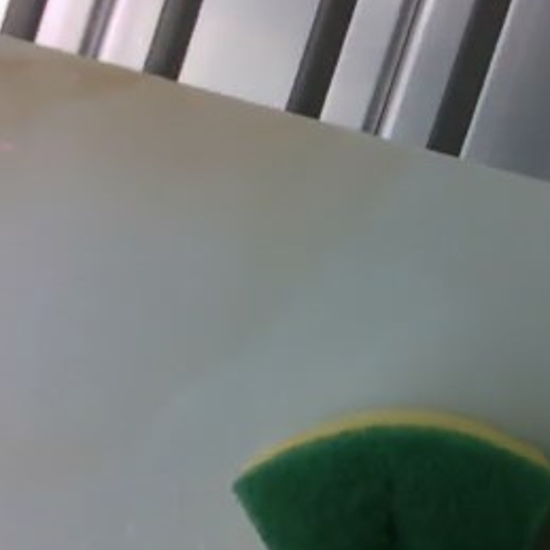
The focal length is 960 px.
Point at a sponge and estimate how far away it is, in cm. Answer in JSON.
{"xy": [396, 502], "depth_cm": 17.9}
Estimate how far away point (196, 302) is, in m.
0.263
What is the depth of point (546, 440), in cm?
26.3
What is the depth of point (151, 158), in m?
0.262
